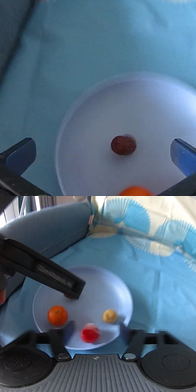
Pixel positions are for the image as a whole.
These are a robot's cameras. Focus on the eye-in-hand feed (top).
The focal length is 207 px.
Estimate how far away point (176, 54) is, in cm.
31.7
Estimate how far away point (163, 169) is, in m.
0.206
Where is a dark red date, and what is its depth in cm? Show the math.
Pixel: (123, 144)
Opposite edges: (110, 146), (136, 144)
Apparent span = sqrt((136 - 110)^2 + (146 - 144)^2) = 26 px
Actual span: about 2.8 cm
Depth = focal length * actual span / apparent span = 207 * 2.8 / 26 = 22.3 cm
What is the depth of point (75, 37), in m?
0.330
